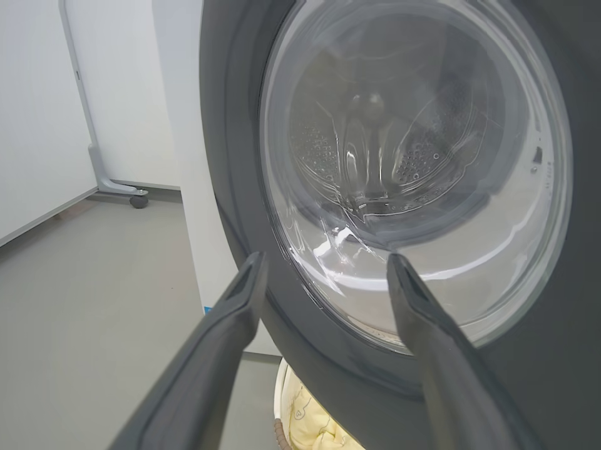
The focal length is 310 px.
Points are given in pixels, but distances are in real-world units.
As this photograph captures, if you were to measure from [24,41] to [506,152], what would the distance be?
1182 millimetres

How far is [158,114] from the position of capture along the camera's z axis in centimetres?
104.1

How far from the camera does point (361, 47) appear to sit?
0.343 metres

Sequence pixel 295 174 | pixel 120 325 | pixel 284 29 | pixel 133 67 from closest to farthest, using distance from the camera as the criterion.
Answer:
pixel 284 29 → pixel 295 174 → pixel 120 325 → pixel 133 67

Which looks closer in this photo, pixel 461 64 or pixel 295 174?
pixel 461 64

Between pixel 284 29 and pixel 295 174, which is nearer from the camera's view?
pixel 284 29

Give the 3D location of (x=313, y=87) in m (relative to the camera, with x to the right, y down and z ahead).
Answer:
(0.017, -0.168, 0.372)

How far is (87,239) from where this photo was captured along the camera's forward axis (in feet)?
3.297

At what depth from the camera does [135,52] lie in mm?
952

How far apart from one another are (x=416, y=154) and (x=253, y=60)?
243 millimetres

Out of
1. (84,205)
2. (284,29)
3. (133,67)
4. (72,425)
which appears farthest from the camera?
(84,205)

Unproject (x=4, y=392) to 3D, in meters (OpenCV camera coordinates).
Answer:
(-0.531, 0.300, 0.569)

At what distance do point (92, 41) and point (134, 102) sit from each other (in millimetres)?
204

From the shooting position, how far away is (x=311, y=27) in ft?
1.078

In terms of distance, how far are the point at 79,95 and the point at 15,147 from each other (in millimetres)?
284

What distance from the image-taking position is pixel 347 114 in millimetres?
403

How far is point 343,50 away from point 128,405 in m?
0.650

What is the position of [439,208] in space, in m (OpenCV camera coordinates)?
(0.199, -0.023, 0.428)

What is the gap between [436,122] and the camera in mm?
390

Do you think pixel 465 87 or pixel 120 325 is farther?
pixel 120 325

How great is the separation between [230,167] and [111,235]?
820mm

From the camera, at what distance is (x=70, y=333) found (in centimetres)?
68.6

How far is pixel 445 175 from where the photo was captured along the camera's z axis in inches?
16.46
